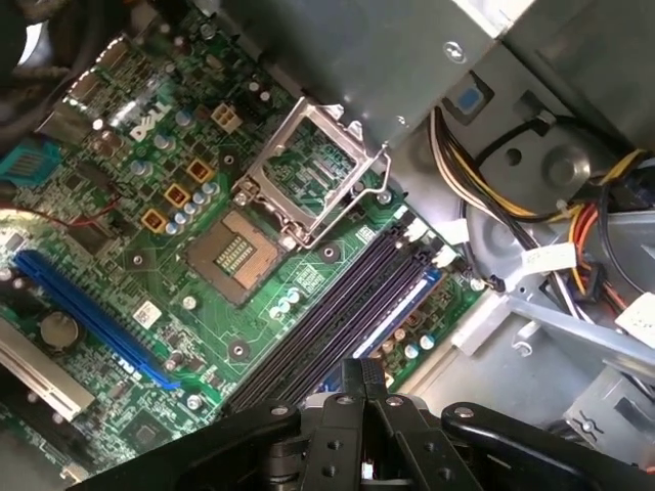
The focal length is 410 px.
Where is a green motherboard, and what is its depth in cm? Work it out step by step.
Location: (128, 219)
Endpoints: (49, 355), (288, 93)
Size in pixels = √((288 - 49)² + (355 - 93)²) = 355 px
True size ≈ 19.6 cm
Distance from the camera = focal length × true size / size in pixels = 410 × 19.6 / 355 = 22.6 cm
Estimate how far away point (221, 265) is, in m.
0.224
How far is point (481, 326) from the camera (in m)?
0.234
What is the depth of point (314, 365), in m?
0.221
